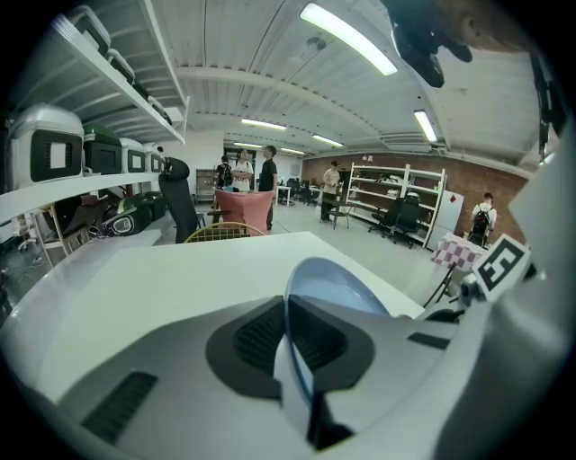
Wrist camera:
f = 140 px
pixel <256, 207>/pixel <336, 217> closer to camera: pixel <256, 207>
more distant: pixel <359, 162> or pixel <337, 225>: pixel <359, 162>
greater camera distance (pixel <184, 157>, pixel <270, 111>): pixel <184, 157>
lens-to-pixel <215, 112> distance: 2.8 m
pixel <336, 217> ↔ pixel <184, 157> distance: 5.3 m
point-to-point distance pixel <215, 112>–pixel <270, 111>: 1.6 m
